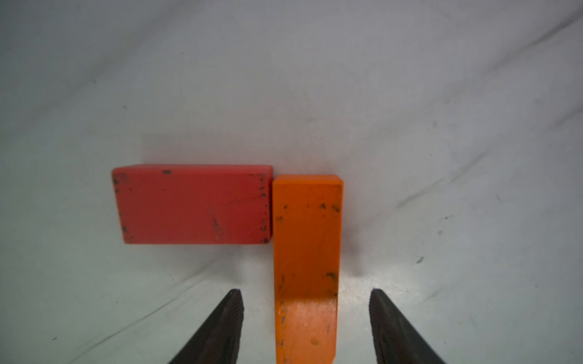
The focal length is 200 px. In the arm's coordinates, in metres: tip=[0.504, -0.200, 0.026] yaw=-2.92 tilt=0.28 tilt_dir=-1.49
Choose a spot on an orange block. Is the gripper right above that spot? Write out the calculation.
Orange block: at (307, 240)
Going straight down, the gripper lands at: (301, 298)
Offset right in the image ≈ 0.002 m
Offset up in the image ≈ 0.031 m
Image right, in the arm's axes = (cos(yaw), sin(yaw)) = (cos(-2.92), sin(-2.92)) = (-0.976, -0.220)
Image up, in the arm's axes = (-sin(yaw), cos(yaw)) = (0.220, -0.976)
Move = offset right × image right + offset up × image up = 0.002 × (-0.976, -0.220) + 0.031 × (0.220, -0.976) = (0.005, -0.031) m
New position = tip + move = (0.504, -0.200) + (0.005, -0.031) = (0.509, -0.231) m
Distance to move = √(0.005² + (-0.031)²) = 0.031 m
Lined up (within 0.02 m)? 0.031 ≥ 0.02, so no
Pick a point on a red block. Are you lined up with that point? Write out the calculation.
Red block: at (192, 205)
Going straight down, the gripper lands at: (301, 298)
Offset right in the image ≈ -0.043 m
Offset up in the image ≈ 0.045 m
Image right, in the arm's axes = (cos(yaw), sin(yaw)) = (cos(-2.92), sin(-2.92)) = (-0.976, -0.220)
Image up, in the arm's axes = (-sin(yaw), cos(yaw)) = (0.220, -0.976)
Move = offset right × image right + offset up × image up = -0.043 × (-0.976, -0.220) + 0.045 × (0.220, -0.976) = (0.052, -0.034) m
New position = tip + move = (0.504, -0.200) + (0.052, -0.034) = (0.556, -0.234) m
Distance to move = √(0.052² + (-0.034)²) = 0.062 m
Lined up (within 0.02 m)? 0.062 ≥ 0.02, so no
